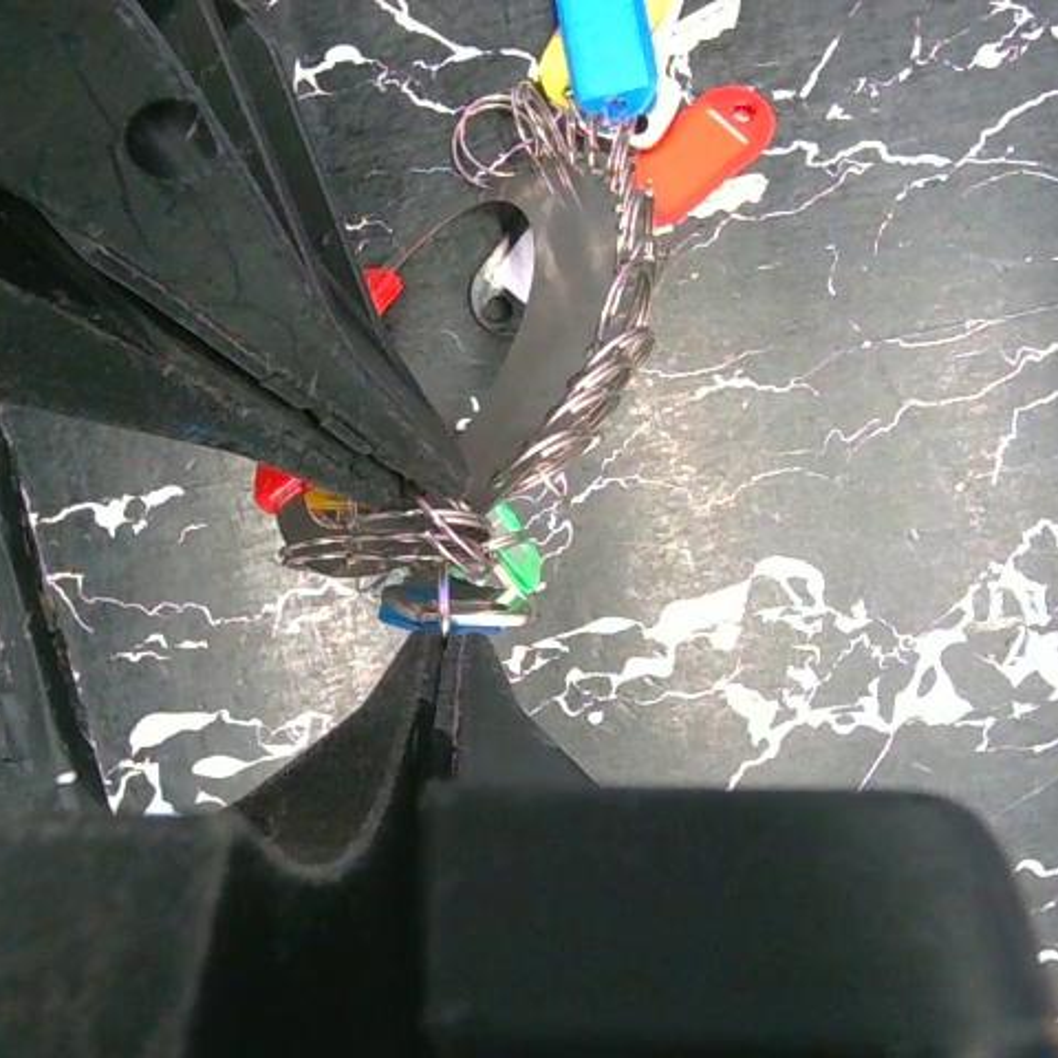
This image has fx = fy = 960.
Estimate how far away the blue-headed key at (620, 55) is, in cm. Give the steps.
Actual size: about 2.0 cm
Endpoints: (570, 64), (653, 50)
Apparent size = sqrt((653 - 570)^2 + (64 - 50)^2) = 84 px
Distance from the camera = focal length * actual size / apparent size = 960 * 2.0 / 84 = 22.9 cm
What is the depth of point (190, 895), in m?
0.03
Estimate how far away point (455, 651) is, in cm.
13.0
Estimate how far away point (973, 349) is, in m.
0.26
